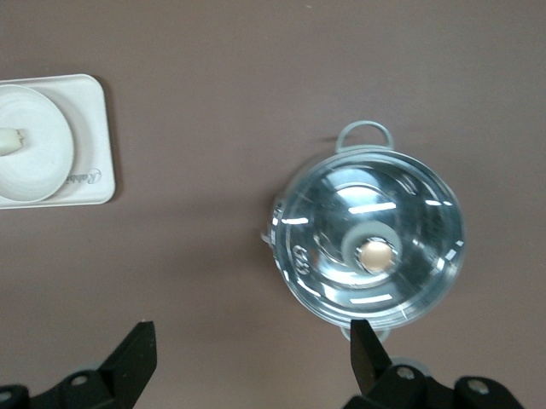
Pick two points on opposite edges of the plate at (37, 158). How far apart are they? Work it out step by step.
True span: about 19.3 cm
Edge pixels: (37, 91), (37, 201)
Apparent span = 201 - 91 = 110 px
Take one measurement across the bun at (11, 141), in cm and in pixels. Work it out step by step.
True span: about 4.2 cm
Edge pixels: (11, 129), (11, 152)
Apparent span = 152 - 129 = 23 px
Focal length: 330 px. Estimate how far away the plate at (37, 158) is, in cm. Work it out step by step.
Distance = focal length * true span / apparent span = 330 * 19.3 / 110 = 57.9 cm
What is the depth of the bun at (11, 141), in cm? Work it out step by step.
Distance = focal length * true span / apparent span = 330 * 4.2 / 23 = 60.3 cm
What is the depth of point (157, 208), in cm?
58.2
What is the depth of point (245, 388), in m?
0.62
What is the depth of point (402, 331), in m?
0.58
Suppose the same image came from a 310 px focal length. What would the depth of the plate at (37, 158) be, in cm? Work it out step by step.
Distance = focal length * true span / apparent span = 310 * 19.3 / 110 = 54.4 cm
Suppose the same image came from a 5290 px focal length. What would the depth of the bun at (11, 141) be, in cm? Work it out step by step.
Distance = focal length * true span / apparent span = 5290 * 4.2 / 23 = 966.0 cm
